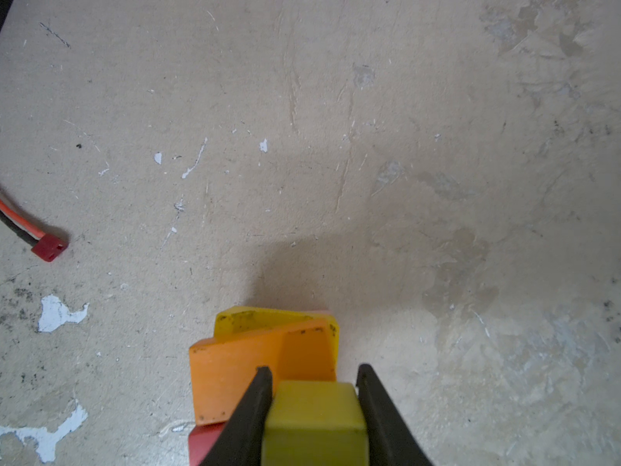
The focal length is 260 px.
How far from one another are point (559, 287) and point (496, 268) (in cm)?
4.2

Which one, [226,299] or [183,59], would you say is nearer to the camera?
[226,299]

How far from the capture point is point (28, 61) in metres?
0.187

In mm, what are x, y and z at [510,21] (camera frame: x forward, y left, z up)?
(193, -149, 148)

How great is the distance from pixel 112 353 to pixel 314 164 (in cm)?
16.9

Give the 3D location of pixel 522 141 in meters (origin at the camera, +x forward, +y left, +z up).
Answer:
(0.180, -0.148, 0.059)

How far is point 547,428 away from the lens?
0.157 metres

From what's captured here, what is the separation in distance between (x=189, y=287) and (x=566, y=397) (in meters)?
0.242

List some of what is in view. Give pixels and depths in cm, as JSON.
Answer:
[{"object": "matte lime cube", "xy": [313, 424], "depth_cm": 7.1}]

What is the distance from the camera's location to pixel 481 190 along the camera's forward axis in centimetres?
17.5

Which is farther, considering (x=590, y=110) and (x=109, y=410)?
(x=590, y=110)

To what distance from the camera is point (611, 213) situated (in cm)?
17.4

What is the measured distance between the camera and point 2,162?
177mm

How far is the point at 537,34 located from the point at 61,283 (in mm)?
368

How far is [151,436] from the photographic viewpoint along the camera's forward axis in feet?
0.511

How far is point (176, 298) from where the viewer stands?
0.166 metres

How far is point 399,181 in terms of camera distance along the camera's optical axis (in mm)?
176
